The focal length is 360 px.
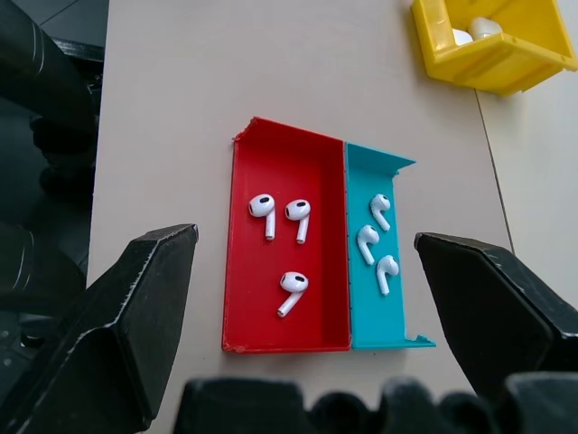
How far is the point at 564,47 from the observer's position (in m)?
0.388

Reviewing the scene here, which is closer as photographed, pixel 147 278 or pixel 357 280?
pixel 147 278

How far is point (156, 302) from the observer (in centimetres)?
7.2

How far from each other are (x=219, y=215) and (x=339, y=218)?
0.085 metres

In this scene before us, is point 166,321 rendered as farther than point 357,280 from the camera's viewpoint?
No

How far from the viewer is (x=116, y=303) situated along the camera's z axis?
0.198ft

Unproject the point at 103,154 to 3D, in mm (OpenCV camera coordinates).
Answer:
(-114, -39, 223)

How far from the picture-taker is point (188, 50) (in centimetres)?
27.1

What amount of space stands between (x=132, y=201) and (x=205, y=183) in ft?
0.161

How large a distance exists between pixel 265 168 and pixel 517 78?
338 millimetres

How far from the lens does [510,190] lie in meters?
0.402

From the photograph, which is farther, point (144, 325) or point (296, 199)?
point (296, 199)

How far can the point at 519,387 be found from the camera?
51 mm

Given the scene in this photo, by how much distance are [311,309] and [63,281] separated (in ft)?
1.167

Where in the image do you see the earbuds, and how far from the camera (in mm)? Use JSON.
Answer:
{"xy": [269, 223], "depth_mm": 249}

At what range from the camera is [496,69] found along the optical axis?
0.382 m

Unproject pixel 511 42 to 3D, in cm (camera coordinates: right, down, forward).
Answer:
(22.2, -17.0, 34.4)

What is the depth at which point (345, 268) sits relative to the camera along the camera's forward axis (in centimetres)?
24.1
